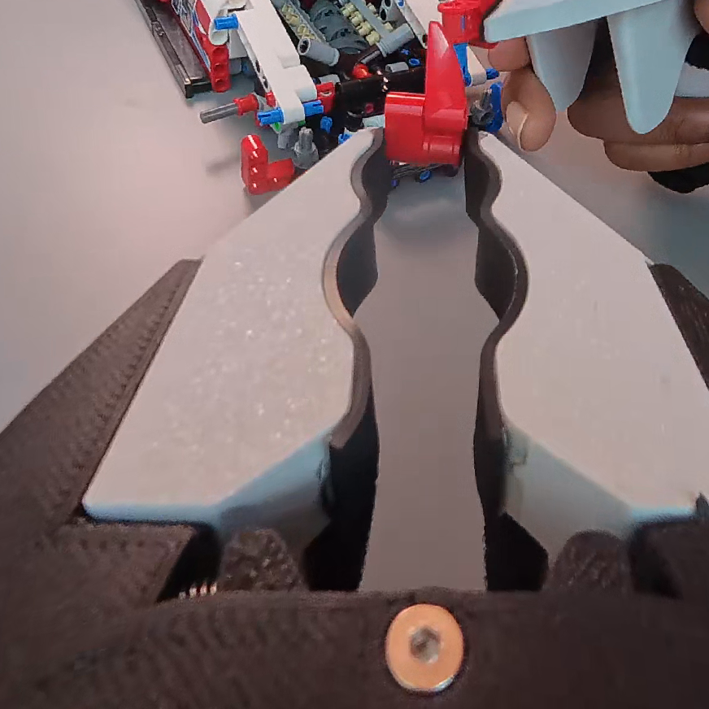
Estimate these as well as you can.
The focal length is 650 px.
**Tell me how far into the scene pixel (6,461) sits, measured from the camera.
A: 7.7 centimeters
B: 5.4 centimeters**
A

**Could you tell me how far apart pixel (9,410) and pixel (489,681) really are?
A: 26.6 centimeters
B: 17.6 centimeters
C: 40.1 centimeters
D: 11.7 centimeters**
B

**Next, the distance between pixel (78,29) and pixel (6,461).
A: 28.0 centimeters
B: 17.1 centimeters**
A

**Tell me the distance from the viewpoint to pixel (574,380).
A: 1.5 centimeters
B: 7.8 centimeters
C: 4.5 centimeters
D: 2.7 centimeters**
B

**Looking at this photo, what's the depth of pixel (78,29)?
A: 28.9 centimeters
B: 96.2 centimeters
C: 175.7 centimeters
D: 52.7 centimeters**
A

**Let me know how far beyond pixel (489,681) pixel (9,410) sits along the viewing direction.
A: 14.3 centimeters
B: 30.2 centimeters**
A

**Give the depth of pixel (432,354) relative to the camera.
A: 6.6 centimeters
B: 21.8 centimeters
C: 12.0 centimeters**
B

